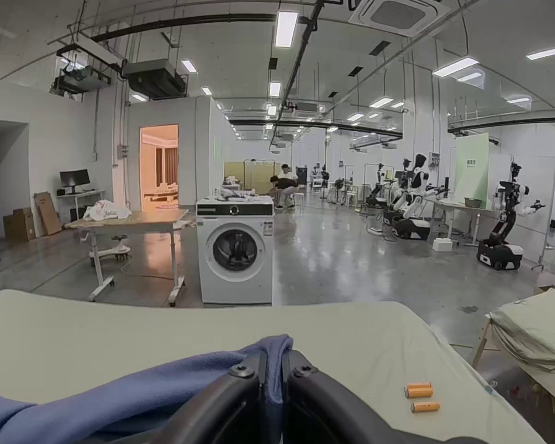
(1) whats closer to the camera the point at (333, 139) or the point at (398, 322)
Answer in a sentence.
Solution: In the comparison between the point at (333, 139) and the point at (398, 322), the closer to the camera is the point at (398, 322).
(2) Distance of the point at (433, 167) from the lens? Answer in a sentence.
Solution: The range from the camera to the point at (433, 167) is 6.07 m.
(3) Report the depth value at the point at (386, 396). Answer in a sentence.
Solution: From the viewpoint of this photo, the point at (386, 396) is 0.51 m away.
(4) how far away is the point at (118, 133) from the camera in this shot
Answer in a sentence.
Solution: The distance from the camera to the point at (118, 133) is 5.69 m.
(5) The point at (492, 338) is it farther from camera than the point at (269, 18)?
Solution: No.
